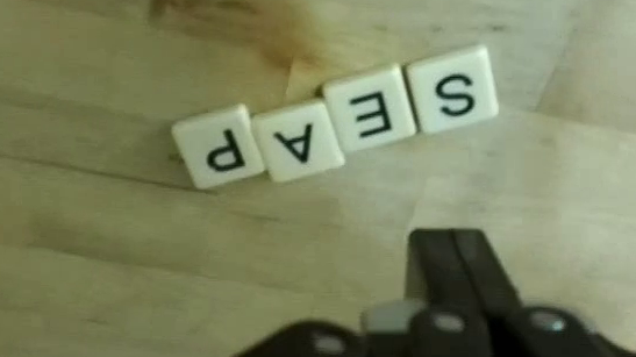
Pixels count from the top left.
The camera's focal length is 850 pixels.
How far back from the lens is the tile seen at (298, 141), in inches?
8.1
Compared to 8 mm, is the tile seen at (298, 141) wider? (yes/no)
Yes
